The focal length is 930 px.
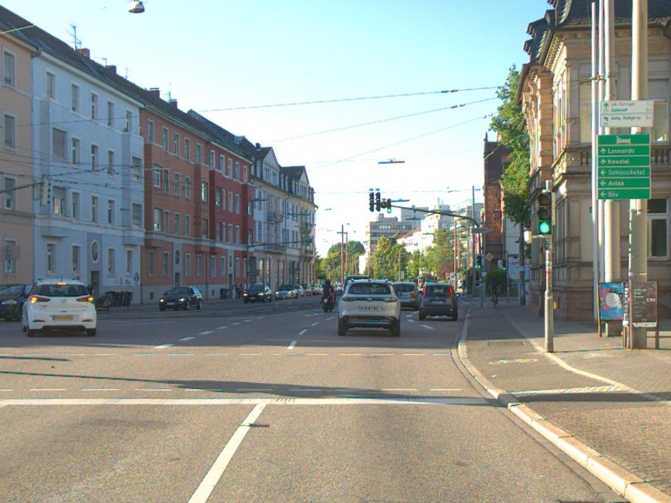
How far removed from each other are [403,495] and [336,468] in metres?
1.11

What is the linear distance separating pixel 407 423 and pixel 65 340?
14037mm

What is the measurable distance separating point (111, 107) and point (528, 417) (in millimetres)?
61741

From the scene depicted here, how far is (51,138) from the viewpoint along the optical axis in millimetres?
56848

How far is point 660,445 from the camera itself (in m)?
8.28

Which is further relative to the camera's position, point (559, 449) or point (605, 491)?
point (559, 449)

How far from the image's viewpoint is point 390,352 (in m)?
19.5

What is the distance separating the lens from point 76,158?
62.2 meters

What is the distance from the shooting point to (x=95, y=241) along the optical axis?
6452 centimetres

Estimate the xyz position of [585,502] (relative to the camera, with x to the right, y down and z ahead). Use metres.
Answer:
(1.81, 1.74, 6.67)

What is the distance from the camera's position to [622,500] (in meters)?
6.74

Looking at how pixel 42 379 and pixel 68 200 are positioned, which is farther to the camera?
pixel 68 200

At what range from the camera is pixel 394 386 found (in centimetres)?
1357

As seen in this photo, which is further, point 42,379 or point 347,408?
point 42,379

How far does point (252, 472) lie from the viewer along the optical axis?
24.4ft

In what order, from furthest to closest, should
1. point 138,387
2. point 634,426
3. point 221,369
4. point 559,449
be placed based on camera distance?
point 221,369
point 138,387
point 634,426
point 559,449

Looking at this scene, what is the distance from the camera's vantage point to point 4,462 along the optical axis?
24.7 feet

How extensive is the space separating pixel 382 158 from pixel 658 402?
151ft

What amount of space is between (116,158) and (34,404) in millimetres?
59390

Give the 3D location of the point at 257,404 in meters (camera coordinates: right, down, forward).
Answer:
(-0.96, 1.79, 11.34)

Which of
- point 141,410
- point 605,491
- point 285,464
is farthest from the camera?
point 141,410

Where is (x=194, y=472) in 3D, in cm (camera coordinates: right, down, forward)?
(-112, 167, 732)

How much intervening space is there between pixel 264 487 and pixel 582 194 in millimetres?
28417
